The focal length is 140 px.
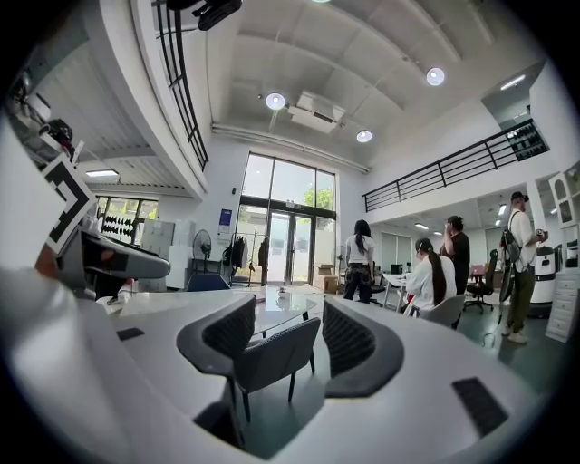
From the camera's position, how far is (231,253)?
3.501 metres

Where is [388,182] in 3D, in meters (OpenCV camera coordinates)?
(3.639, -1.776, 4.258)

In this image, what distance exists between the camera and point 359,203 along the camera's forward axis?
5315mm

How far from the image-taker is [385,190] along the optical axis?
14.181 ft

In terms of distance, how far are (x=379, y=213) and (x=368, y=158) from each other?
8.712 feet

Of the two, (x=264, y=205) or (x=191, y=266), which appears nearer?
(x=191, y=266)

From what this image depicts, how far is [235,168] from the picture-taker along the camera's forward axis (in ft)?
13.322

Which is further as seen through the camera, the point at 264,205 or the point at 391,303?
the point at 264,205

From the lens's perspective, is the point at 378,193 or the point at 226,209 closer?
the point at 226,209

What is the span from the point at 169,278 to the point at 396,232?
8.927m

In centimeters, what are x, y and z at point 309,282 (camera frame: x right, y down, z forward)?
(68.3, 175.3, 447.0)

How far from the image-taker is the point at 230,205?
3.856m

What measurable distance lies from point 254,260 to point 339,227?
3.232 m

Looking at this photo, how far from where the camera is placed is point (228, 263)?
353.1 centimetres

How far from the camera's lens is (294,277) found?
4.381m

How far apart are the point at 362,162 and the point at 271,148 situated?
415.9cm

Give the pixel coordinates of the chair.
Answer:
[280,352]

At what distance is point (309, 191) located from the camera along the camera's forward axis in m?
5.050
